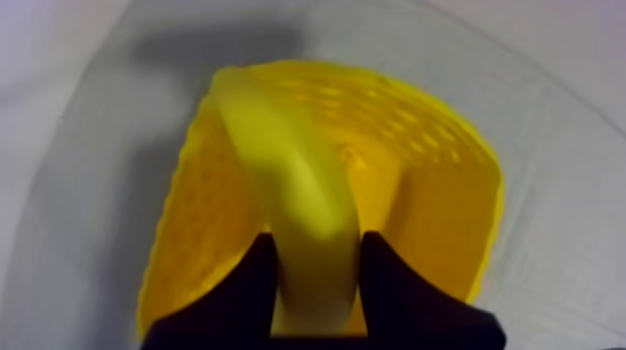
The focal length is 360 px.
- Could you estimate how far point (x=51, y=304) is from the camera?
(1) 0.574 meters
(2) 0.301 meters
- (2) 0.301 meters
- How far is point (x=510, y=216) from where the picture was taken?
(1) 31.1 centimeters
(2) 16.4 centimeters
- (1) 31.1 centimeters
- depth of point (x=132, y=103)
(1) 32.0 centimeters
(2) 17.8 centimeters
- (1) 32.0 centimeters
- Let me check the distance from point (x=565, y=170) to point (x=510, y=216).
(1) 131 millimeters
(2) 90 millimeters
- (2) 90 millimeters
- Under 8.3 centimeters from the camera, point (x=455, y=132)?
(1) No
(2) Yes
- (1) No
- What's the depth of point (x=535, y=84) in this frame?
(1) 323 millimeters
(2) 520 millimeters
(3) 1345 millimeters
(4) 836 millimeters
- (1) 323 millimeters
